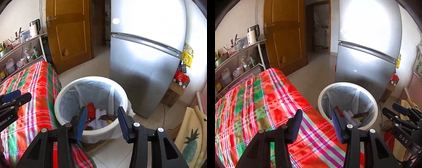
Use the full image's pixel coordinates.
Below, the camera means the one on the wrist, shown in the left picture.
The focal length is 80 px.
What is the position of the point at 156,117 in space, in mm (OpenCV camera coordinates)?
(519, 318, 655)

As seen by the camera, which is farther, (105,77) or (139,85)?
(105,77)

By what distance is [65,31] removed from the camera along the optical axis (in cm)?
101.4

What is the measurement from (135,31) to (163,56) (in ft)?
0.691

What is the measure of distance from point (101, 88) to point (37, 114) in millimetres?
271

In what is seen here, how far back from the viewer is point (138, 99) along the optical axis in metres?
0.610

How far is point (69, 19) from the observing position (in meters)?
0.937

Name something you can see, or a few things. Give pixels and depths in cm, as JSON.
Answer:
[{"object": "white bin", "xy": [69, 90], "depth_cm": 31.9}]

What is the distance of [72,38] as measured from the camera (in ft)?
3.826

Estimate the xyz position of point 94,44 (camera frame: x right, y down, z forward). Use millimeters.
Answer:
(-286, -1313, 2594)

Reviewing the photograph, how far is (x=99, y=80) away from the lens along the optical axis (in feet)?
1.155

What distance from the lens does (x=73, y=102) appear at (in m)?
0.346

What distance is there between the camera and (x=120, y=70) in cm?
61.8

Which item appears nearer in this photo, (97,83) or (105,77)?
(97,83)

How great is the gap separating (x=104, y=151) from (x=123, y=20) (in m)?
0.895

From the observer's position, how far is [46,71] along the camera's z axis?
14.10 inches

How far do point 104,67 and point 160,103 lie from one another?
1.039 metres

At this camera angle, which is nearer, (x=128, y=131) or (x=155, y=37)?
(x=128, y=131)
